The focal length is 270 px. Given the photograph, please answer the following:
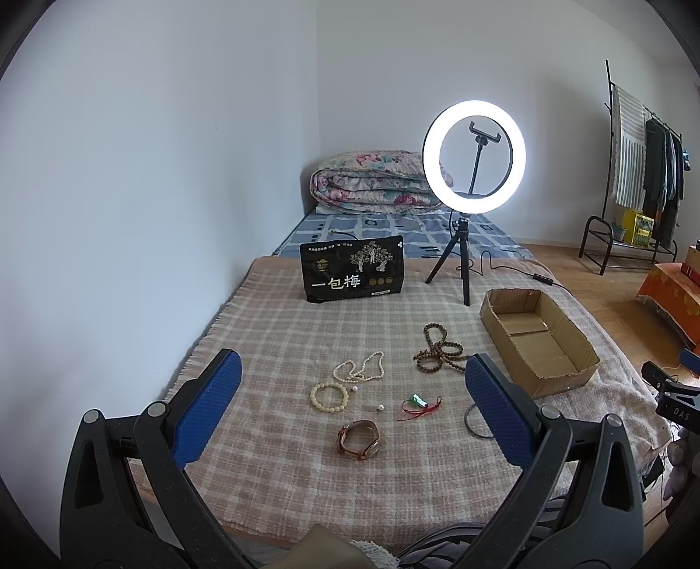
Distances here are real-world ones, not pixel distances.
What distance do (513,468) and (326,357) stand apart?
0.366 m

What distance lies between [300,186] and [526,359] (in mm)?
1234

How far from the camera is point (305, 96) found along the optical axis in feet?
4.097

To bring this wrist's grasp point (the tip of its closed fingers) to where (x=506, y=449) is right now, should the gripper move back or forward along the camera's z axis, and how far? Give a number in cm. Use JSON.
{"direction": "back", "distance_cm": 6.6}

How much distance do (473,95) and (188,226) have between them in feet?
6.268

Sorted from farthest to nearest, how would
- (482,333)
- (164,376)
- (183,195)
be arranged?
(482,333) → (183,195) → (164,376)

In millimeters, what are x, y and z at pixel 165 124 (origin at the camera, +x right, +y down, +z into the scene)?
(-337, -275, 345)

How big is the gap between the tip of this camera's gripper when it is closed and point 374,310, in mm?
473

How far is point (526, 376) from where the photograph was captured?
336 millimetres

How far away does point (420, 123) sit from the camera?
5.169 feet

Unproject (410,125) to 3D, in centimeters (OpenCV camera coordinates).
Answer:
(40.3, -101.6, 158.7)

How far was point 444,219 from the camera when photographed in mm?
1321

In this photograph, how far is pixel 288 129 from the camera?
3.434 feet

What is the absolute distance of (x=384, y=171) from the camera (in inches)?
50.11

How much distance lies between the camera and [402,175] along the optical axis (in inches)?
50.24

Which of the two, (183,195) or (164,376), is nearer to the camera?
(164,376)

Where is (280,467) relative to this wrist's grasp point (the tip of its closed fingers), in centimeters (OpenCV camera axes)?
(-9.2, 21.6, 15.1)

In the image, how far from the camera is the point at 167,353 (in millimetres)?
406

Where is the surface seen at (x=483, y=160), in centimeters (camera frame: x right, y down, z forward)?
(96.3, -83.6, 166.1)

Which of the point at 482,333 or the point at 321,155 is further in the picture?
the point at 321,155

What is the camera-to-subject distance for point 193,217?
1.610 ft

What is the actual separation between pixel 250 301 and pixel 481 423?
564mm

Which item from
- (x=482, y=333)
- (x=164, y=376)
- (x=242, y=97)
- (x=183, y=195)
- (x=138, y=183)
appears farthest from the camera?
(x=242, y=97)

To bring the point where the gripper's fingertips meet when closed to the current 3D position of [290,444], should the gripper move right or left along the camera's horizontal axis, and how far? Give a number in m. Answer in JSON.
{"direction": "left", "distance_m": 0.083}

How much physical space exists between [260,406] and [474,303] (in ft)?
1.715

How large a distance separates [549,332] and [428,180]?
0.429 meters

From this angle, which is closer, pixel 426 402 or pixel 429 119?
pixel 426 402
